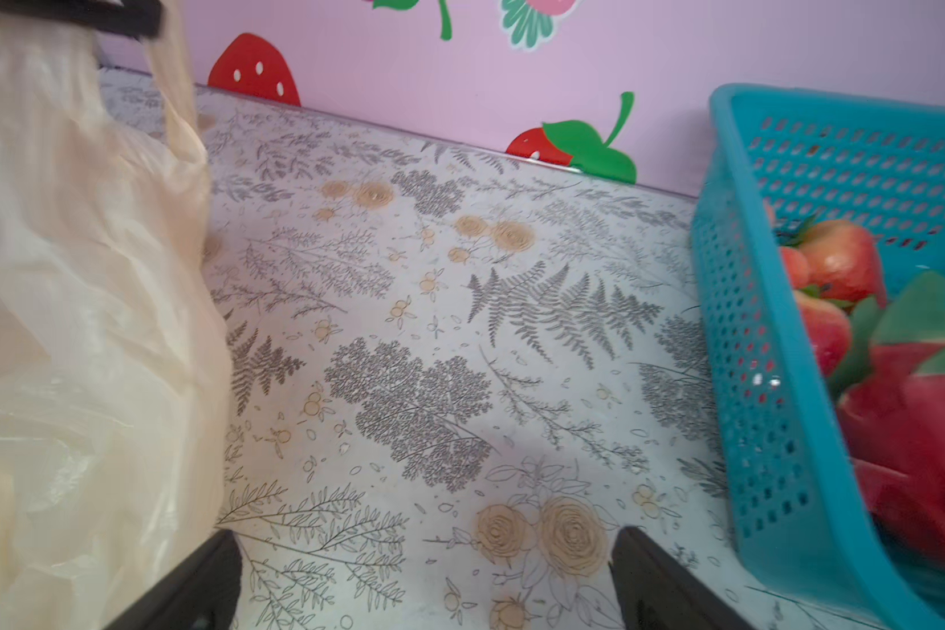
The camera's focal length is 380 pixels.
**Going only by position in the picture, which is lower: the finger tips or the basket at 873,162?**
In the picture, the finger tips appear lower than the basket at 873,162.

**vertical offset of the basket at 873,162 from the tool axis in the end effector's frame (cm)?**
Go 6.4 centimetres up.

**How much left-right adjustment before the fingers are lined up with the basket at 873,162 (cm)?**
35.5 centimetres to the right, roughly.

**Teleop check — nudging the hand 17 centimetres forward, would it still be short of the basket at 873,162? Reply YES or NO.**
YES

